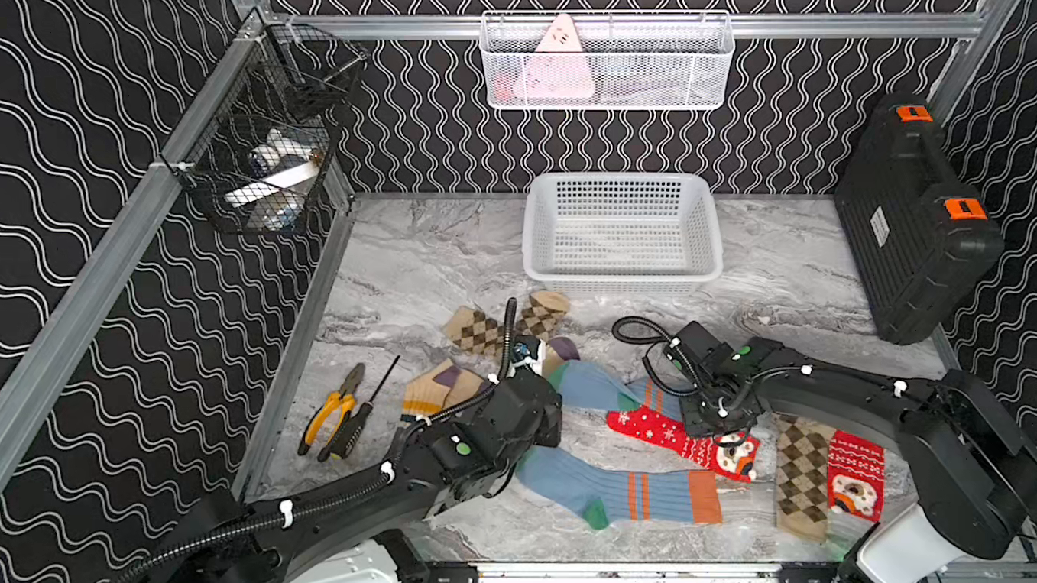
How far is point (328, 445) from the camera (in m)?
0.877
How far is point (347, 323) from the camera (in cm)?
103.5
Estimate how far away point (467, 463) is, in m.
0.597
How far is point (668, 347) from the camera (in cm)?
74.9
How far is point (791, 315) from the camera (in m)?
1.046
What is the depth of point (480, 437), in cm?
64.7
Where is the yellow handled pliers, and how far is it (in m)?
(325, 425), 0.910 m
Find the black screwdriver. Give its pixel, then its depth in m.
(348, 435), 0.878 m
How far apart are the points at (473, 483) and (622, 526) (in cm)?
32.0
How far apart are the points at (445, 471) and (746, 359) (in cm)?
35.4
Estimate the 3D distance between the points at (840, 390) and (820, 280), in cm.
59.1
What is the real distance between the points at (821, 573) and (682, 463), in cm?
22.8
